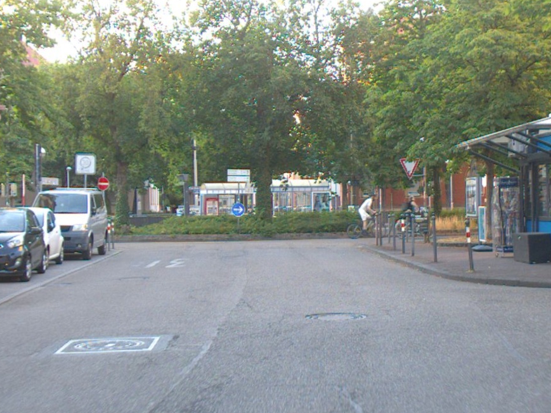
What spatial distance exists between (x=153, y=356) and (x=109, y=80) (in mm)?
39227

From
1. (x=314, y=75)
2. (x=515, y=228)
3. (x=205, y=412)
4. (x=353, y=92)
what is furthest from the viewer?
(x=353, y=92)

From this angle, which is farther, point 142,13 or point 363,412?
point 142,13

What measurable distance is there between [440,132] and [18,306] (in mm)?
16206

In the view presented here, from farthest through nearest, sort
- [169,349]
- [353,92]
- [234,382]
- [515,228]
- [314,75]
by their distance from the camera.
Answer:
[353,92], [314,75], [515,228], [169,349], [234,382]

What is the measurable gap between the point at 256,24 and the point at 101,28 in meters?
6.79

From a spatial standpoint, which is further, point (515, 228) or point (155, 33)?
point (155, 33)

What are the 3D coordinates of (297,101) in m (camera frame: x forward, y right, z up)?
(44.75, 0.94, 4.40)

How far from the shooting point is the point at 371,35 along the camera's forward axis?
49.8 m

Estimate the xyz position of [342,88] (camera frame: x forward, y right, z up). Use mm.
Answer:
(45569, 2987, 5037)

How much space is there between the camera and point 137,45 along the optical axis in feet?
148

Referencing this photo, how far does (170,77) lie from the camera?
47537 mm

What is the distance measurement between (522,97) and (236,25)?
21707 mm

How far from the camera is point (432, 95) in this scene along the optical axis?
32.2 m

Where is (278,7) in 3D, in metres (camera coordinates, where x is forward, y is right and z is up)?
(44.94, 0.12, 8.36)

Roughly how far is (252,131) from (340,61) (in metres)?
5.33

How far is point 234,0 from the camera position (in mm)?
48696

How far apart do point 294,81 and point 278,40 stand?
2.18 m

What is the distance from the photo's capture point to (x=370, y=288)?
17836 mm

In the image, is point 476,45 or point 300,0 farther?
point 300,0

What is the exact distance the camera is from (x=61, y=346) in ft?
37.7

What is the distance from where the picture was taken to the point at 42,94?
46.6 meters

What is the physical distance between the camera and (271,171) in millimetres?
48631
